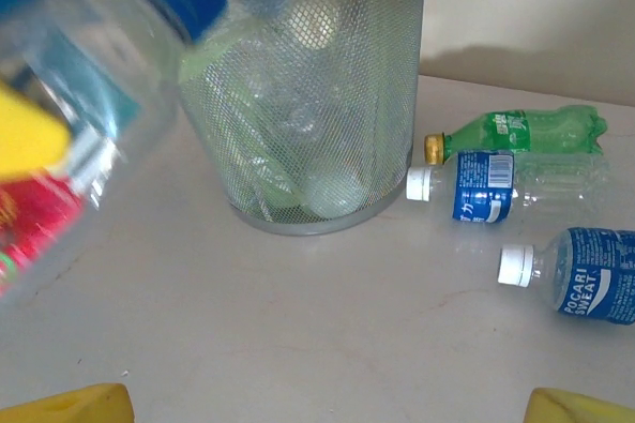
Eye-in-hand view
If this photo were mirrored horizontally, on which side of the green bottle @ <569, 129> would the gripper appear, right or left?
right

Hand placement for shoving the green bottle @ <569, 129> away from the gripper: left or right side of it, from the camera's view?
left

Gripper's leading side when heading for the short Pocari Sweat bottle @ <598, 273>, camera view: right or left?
right

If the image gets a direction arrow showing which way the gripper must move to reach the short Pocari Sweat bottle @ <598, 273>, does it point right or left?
right

